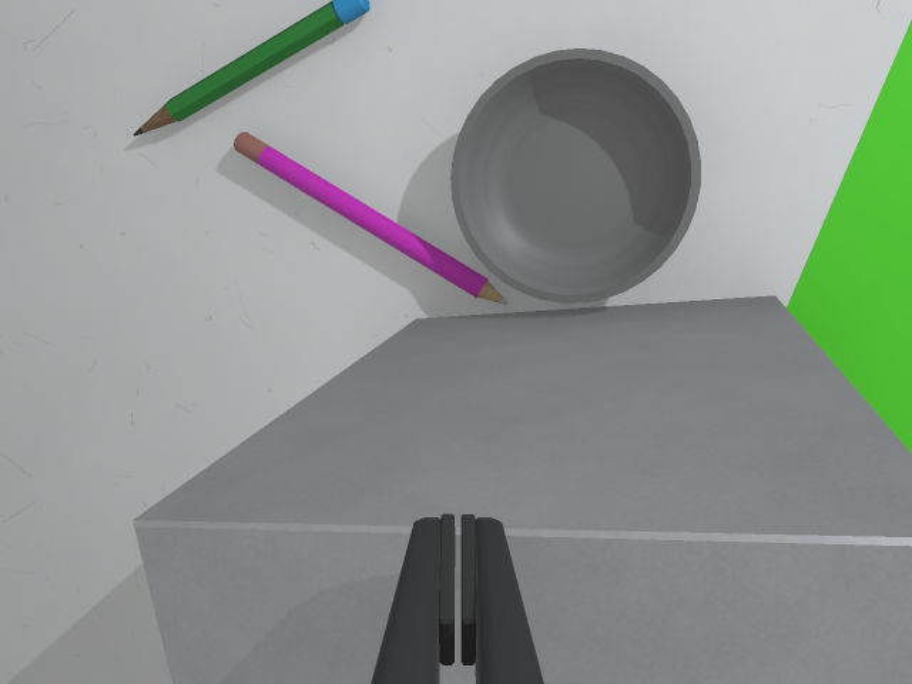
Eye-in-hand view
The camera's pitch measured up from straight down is 21 deg.
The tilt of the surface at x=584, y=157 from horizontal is 0 deg.
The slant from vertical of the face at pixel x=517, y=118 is 53 deg.
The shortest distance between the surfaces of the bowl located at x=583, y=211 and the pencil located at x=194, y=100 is 2 inches.
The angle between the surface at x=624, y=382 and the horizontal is 90 deg.
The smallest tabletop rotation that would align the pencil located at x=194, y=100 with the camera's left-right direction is 24 deg.
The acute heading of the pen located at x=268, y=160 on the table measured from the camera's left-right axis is 29 deg.
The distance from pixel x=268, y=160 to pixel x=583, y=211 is 5 inches.
